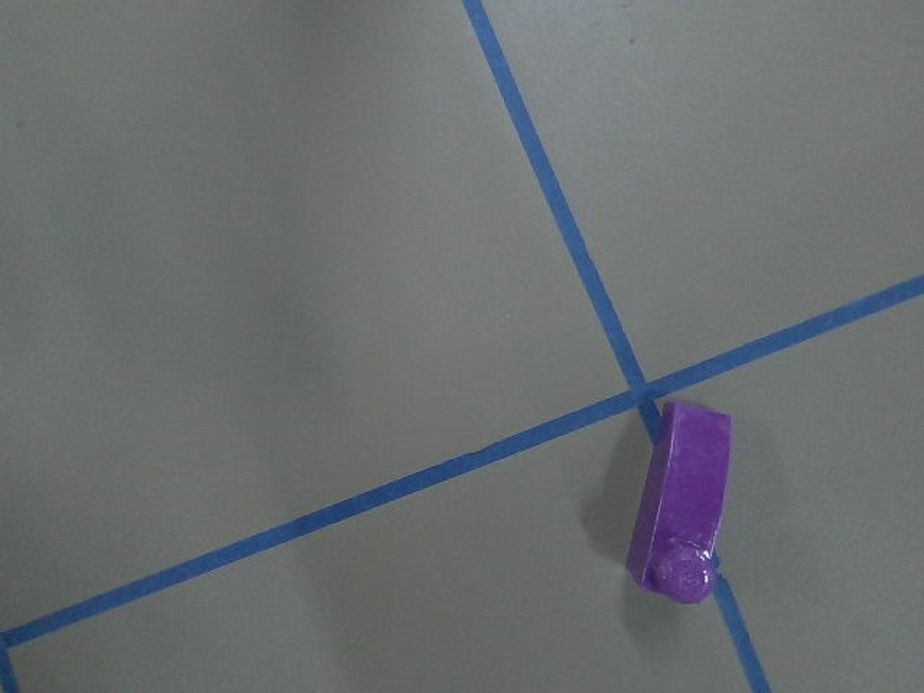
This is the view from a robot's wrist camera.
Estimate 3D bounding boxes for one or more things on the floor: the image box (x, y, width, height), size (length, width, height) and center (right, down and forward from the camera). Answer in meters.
- purple block: [627, 401, 105, 202]; [0.091, 0.035, 0.054]; [0.112, 0.076, 0.341] m

